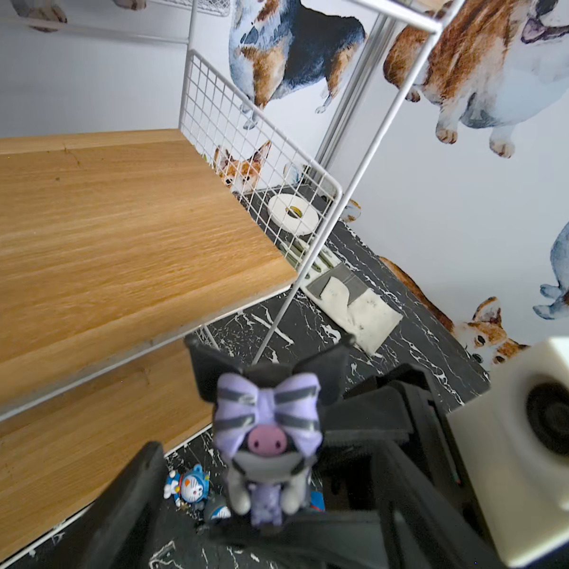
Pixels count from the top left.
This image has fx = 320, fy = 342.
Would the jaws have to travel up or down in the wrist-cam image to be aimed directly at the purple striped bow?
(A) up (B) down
(A) up

